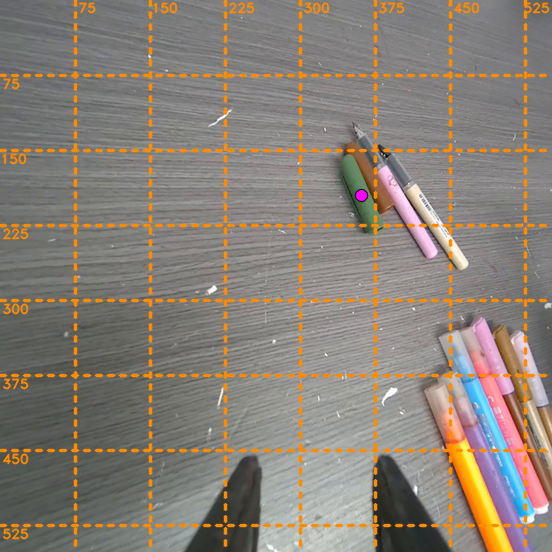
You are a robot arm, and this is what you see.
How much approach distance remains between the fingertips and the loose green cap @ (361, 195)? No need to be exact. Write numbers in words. one hundred ninety-two millimetres
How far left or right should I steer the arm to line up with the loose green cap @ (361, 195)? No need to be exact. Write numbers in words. thirty-eight millimetres to the right
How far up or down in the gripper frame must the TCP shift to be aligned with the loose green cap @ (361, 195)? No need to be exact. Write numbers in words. thirty-two millimetres up
